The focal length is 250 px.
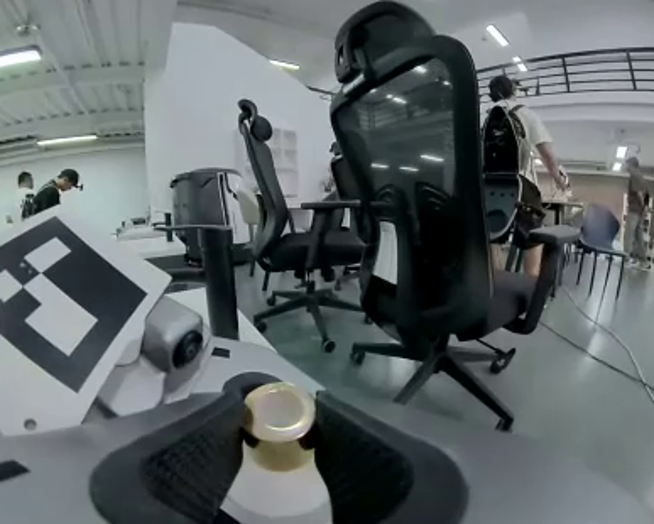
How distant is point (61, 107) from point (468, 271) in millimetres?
5318

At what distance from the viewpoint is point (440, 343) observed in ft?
2.807

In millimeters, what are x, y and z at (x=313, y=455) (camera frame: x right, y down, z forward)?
(-3, 88, 100)

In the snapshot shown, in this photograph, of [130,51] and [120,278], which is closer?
[120,278]

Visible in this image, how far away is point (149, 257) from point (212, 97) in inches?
110.02

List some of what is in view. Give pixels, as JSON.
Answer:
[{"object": "bottle", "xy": [269, 511]}]

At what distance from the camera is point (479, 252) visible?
0.523 meters

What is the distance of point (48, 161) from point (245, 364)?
5860 mm

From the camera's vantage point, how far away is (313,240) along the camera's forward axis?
42.43 inches

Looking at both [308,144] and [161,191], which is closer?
[161,191]

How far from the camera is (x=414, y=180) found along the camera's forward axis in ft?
1.988

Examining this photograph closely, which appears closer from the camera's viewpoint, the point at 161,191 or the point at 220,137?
the point at 161,191

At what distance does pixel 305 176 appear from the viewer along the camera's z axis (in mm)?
4181

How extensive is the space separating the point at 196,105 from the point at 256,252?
2.675 meters

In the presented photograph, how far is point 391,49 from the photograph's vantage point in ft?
1.515

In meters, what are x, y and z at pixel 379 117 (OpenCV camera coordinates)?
(0.136, -0.350, 0.588)

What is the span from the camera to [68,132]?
279.4cm

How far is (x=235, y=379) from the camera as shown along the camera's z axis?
0.122 metres
